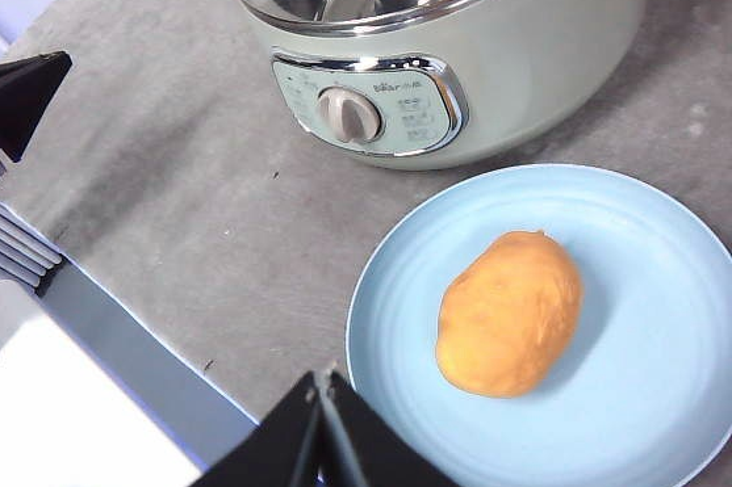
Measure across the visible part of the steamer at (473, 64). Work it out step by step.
Physical size ≈ 20.4 cm
Endpoints: (271, 64), (617, 64)
Size in pixels = 617 − 271 = 346 px
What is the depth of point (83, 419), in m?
0.425
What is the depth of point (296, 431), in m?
0.100
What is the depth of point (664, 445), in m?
0.280
